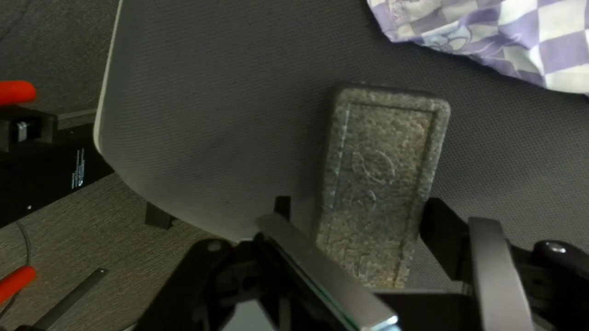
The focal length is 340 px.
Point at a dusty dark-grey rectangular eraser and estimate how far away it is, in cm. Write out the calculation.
Pixel: (379, 174)
Endpoints: (322, 178), (426, 196)
Apparent size = sqrt((426 - 322)^2 + (196 - 178)^2) = 106 px
True size ≈ 5.0 cm
Depth = focal length * true size / apparent size = 340 * 5.0 / 106 = 16.0 cm
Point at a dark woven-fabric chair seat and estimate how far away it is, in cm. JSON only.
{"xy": [216, 115], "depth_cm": 18.2}
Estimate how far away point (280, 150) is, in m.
0.19
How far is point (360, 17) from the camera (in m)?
0.16
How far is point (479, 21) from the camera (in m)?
0.14
